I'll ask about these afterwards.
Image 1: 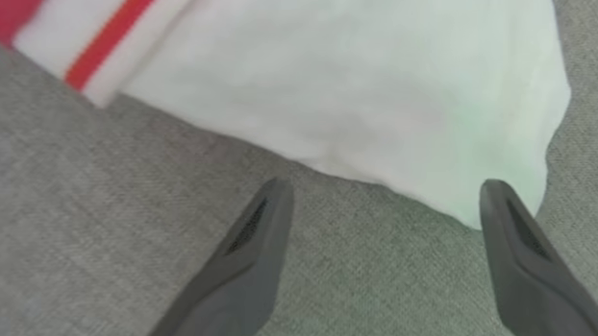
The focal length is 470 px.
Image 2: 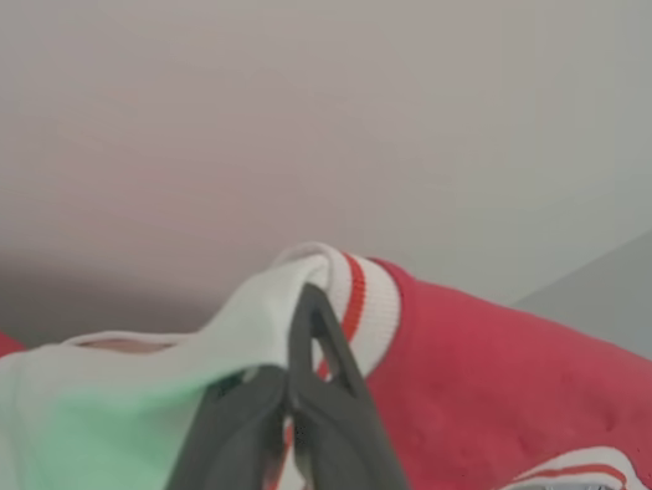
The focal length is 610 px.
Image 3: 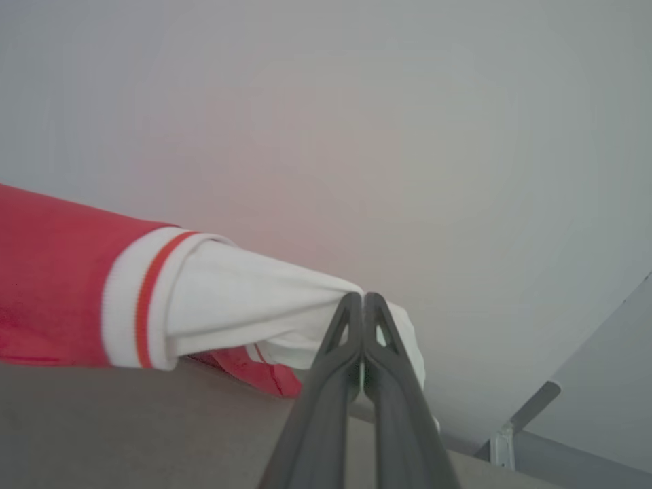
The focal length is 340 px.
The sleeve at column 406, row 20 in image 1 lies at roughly 4.2 in from the camera.
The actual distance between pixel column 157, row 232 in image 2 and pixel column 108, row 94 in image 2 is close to 4.8 in.
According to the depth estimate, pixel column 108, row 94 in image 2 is 13.5 in from the camera.
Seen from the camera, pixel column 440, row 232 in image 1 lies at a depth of 5.6 in.
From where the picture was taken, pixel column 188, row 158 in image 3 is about 15.4 in away.
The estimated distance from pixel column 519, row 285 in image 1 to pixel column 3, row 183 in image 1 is 4.7 in.
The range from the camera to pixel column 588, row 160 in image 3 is 9.7 in.
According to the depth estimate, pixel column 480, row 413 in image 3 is 17.0 in from the camera.
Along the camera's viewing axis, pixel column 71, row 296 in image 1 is 5.1 in out.
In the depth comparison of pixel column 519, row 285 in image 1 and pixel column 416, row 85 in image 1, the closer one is pixel column 519, row 285 in image 1.
